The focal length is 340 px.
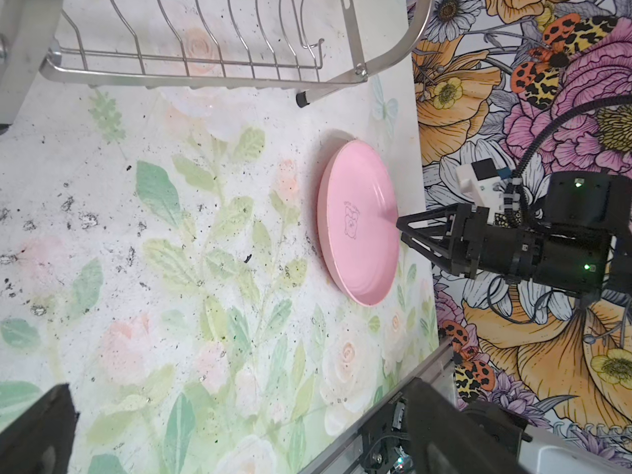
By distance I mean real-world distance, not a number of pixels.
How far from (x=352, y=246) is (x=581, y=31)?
0.572m

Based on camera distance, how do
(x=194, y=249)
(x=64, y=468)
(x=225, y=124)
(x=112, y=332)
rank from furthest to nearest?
1. (x=225, y=124)
2. (x=194, y=249)
3. (x=112, y=332)
4. (x=64, y=468)

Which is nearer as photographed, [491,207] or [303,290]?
[303,290]

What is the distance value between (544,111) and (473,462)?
0.782 m

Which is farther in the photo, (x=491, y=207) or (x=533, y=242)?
(x=491, y=207)

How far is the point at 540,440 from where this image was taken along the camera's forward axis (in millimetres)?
457

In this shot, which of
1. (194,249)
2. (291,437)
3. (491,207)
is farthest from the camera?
(491,207)

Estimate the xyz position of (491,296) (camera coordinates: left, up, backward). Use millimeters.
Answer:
(-336, -107, -782)

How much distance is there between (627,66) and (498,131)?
18.4 centimetres

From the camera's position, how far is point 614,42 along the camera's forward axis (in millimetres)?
662

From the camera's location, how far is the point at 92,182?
0.195 m

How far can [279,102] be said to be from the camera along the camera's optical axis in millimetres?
362

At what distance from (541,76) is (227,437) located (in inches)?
30.61

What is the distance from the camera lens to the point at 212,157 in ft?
0.920

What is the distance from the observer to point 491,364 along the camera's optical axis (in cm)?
79.1

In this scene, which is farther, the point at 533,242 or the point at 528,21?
the point at 528,21

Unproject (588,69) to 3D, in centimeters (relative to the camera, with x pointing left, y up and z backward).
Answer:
(-45.4, 27.3, -68.1)

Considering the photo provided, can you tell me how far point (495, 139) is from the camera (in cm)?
75.7

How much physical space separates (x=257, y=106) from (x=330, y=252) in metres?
0.174

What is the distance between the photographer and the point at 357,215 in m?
0.496

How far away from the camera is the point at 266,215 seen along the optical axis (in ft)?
1.105

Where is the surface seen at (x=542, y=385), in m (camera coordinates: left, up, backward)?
(-0.399, -0.250, -0.750)

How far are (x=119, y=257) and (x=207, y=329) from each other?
94mm
